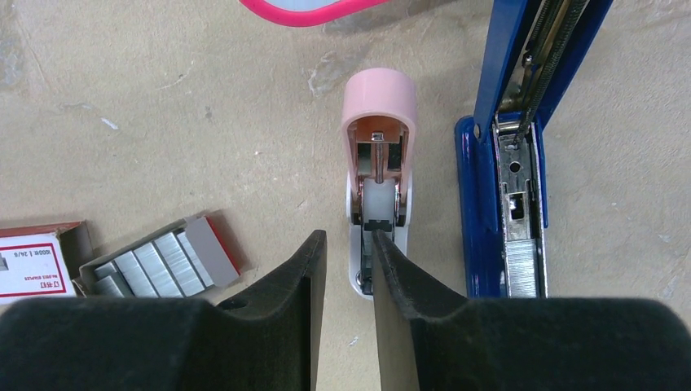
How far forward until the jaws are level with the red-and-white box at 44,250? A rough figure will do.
9 mm
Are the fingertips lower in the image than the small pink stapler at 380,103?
yes
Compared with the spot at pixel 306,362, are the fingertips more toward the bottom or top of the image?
top
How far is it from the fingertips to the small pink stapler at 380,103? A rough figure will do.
69 mm
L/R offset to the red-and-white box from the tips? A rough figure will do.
left by 153 mm
